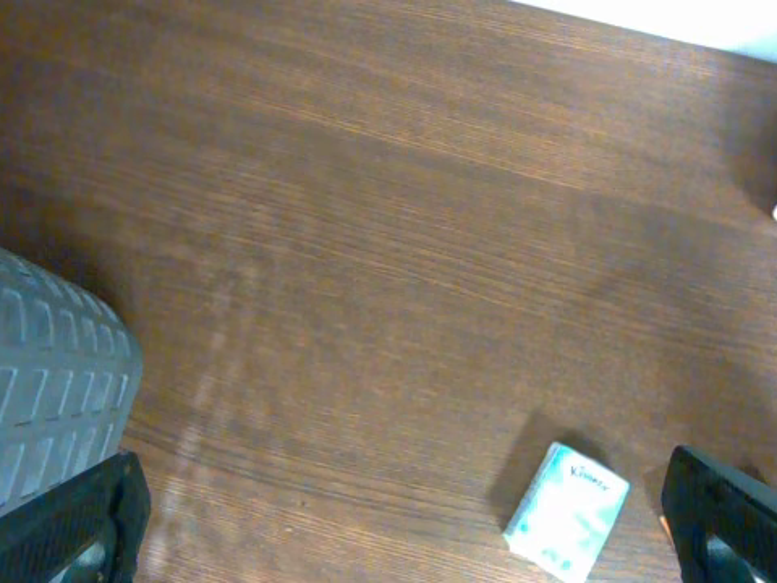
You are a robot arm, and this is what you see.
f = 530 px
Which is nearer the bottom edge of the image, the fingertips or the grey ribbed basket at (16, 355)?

The fingertips

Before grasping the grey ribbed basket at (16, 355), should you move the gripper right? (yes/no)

No

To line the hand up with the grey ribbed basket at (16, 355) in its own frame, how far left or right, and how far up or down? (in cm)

16.8 to the left; 5.0 down

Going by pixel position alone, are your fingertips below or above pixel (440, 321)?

Below

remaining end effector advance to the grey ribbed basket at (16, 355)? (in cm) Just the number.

11.8

